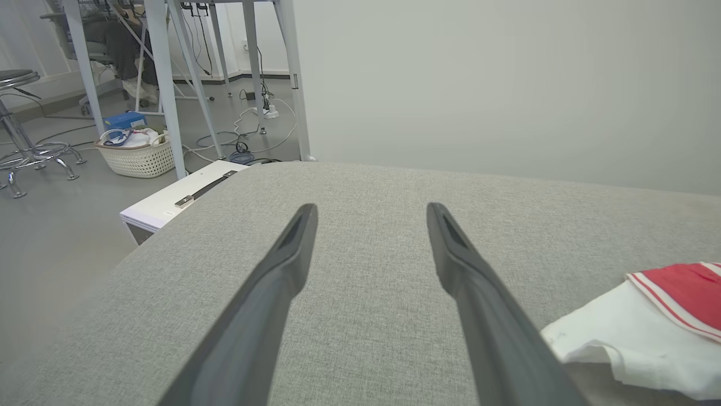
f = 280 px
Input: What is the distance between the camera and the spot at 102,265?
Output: ~75.8cm.
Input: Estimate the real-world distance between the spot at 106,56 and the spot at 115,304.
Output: ~240.8cm.
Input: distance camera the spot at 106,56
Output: ~179.7cm.
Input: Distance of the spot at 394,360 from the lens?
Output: ~18.9cm.
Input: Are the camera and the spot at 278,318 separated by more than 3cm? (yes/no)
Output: Yes.
